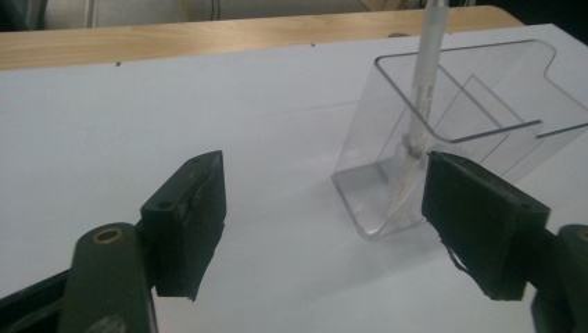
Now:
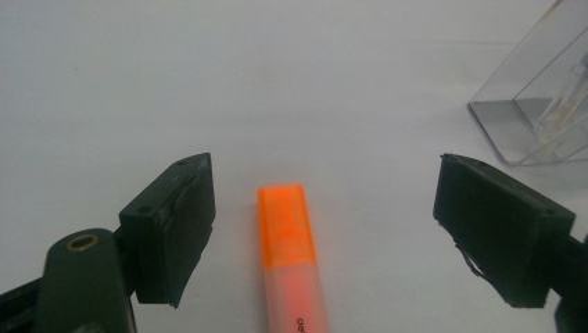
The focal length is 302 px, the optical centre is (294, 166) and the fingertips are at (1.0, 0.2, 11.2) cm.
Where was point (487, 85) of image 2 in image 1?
[346, 151]
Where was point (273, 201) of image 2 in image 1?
out of view
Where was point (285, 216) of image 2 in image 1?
out of view
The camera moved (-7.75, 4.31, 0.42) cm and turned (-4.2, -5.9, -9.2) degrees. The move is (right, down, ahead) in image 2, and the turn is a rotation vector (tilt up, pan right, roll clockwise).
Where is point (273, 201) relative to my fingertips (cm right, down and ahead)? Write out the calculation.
Match in image 1: out of view, so can't triangulate
Depth by eye ≈ 14.6 cm
Right of the camera = (x - centre x) × depth / focal length = (273 - 294) × 14.6 / 302 = -1.0 cm
Down from the camera = (y - centre y) × depth / focal length = (201 - 166) × 14.6 / 302 = 1.7 cm
From the fingertips = (right, down, depth) - fingertips = (-1.0, 1.7, 14.6) - (1.0, 0.2, 11.2) = (-2.0, 1.5, 3.4) cm
Is that point where the fingertips would close? no
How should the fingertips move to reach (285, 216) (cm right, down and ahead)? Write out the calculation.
Match in image 1: out of view, so can't triangulate
Depth by eye ≈ 14.3 cm
Right of the camera = (x - centre x) × depth / focal length = (285 - 294) × 14.3 / 302 = -0.4 cm
Down from the camera = (y - centre y) × depth / focal length = (216 - 166) × 14.3 / 302 = 2.4 cm
From the fingertips = (right, down, depth) - fingertips = (-0.4, 2.4, 14.3) - (1.0, 0.2, 11.2) = (-1.4, 2.2, 3.1) cm
Is that point where the fingertips would close? no
